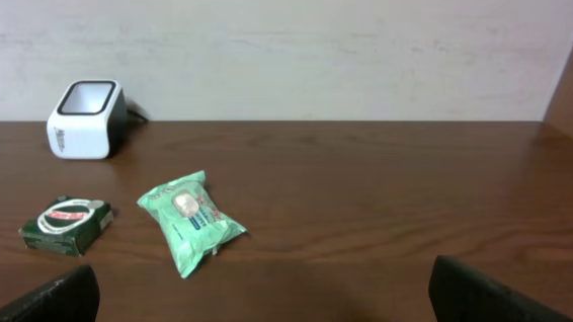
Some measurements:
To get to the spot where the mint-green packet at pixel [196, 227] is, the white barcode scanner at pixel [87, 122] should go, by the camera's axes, 181 millimetres to the right, 123 millimetres down and 146 millimetres back.
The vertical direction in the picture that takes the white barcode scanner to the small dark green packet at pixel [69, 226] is down.
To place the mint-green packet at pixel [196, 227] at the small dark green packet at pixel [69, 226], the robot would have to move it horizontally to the left in the image.
